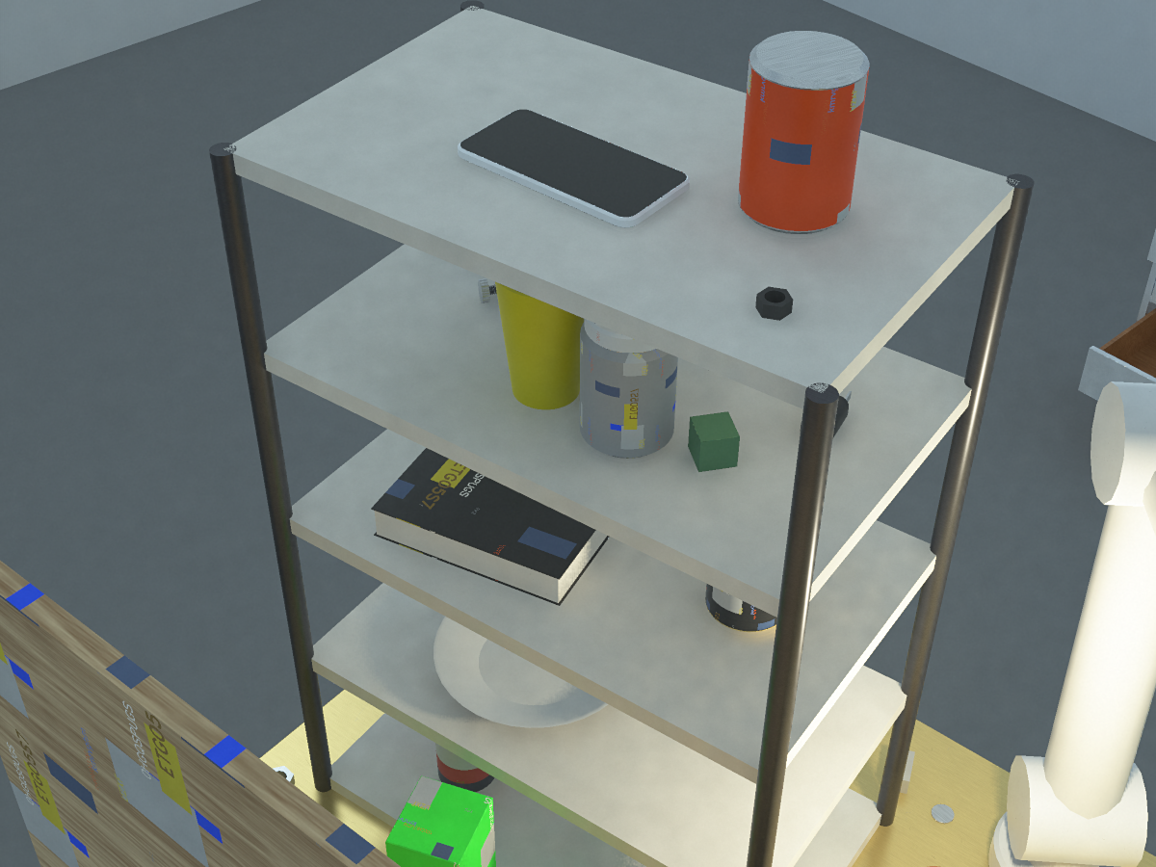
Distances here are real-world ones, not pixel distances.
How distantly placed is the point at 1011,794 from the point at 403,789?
1.892 ft

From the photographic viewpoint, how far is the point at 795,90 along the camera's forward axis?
95.1 cm

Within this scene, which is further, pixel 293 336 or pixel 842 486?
pixel 293 336

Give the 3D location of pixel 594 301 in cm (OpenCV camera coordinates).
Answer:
(1.0, -8.1, 96.2)

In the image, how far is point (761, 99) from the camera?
970 mm

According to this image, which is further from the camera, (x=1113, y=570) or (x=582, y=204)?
(x=1113, y=570)

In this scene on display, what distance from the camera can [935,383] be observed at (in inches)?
46.53

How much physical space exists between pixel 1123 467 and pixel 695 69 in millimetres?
3337

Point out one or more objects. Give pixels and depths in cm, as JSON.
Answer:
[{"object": "jar", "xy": [625, 393], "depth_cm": 107.0}, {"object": "cube", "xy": [713, 441], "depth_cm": 108.8}]

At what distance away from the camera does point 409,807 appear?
4.238 ft

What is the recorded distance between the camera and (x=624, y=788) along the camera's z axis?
132.3 centimetres

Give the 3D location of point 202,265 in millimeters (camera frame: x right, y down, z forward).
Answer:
(-856, -384, 3594)

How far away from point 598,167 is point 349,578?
186.9cm

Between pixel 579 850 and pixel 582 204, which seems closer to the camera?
pixel 582 204

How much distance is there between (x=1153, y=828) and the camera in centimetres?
242.7

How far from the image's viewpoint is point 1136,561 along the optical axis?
122.4 centimetres

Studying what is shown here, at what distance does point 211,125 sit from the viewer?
160.85 inches

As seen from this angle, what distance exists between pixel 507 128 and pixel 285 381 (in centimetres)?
223.4
